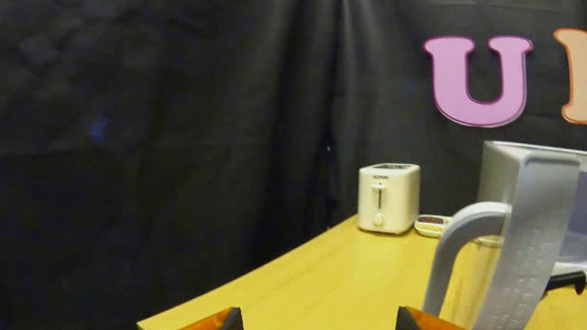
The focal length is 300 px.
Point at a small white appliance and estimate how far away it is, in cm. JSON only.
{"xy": [389, 182], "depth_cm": 67.4}
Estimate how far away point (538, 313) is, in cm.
30.1
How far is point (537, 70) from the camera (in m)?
0.593
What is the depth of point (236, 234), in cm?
67.4
